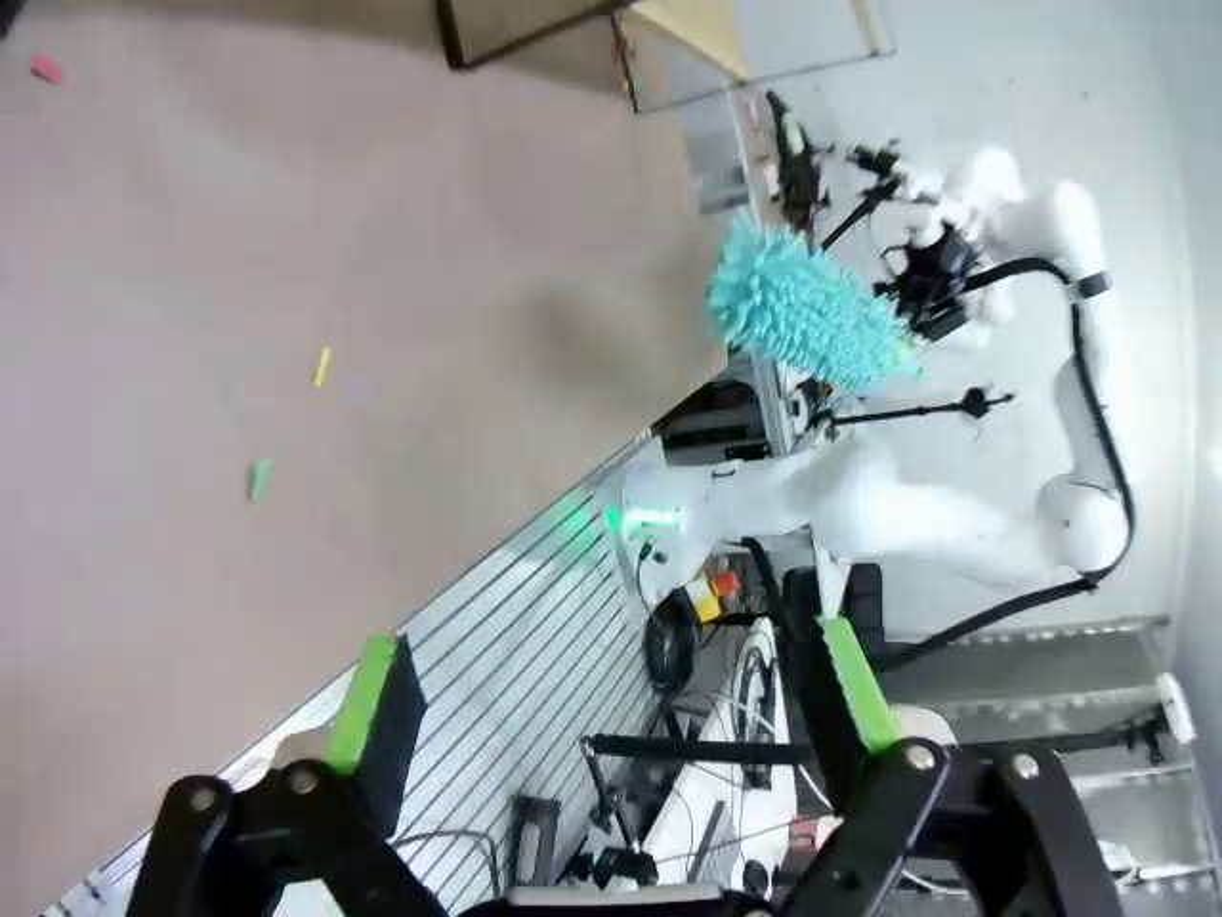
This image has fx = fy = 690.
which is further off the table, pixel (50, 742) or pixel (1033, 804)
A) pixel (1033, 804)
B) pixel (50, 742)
A)
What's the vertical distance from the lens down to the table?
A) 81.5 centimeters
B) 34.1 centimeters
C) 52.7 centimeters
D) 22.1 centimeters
B)
